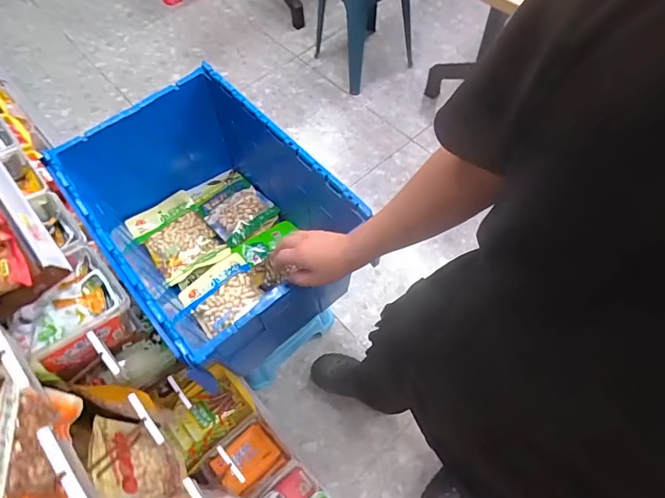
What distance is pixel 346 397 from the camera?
1.354m

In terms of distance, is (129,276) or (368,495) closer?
(129,276)

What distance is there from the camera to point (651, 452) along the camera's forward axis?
0.329m

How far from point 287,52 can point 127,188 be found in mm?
1237

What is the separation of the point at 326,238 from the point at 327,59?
159.9cm

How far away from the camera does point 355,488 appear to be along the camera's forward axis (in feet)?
3.987

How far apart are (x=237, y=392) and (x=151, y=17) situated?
182.8 centimetres

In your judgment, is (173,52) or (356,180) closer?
(356,180)

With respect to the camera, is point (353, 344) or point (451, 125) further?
point (353, 344)

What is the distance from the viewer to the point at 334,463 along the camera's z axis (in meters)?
1.238

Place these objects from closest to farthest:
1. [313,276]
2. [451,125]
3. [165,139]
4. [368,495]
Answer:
[451,125] → [313,276] → [165,139] → [368,495]

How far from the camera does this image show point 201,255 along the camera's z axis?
41.47 inches

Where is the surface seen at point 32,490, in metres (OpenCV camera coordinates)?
(-0.329, 0.265, 0.475)

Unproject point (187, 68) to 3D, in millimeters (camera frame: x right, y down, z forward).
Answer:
(-688, -854, 2050)

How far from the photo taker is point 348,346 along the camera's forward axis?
1.397 meters

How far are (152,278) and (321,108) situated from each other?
1181 millimetres

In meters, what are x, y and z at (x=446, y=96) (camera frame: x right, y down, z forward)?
(0.481, -0.645, 1.826)

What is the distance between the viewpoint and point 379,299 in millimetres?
1489

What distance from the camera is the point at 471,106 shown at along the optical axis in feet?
1.368

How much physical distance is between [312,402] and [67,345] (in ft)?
2.698

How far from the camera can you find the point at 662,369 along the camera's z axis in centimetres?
35.3

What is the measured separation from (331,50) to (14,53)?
4.545 ft

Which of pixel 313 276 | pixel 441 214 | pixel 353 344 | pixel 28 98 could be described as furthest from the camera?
pixel 28 98
